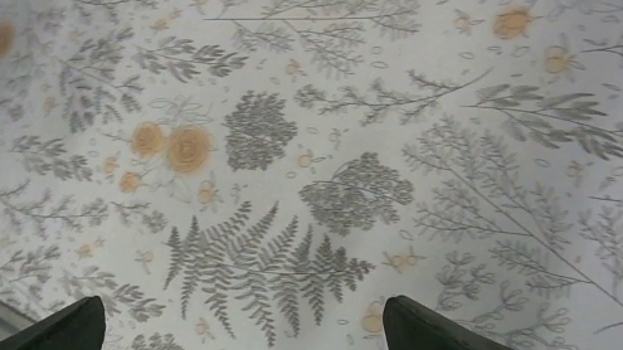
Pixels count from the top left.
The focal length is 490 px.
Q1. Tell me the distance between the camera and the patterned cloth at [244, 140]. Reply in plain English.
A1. Roughly 372mm from the viewpoint.

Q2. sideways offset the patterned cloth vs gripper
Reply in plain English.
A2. My estimate is 2mm left.

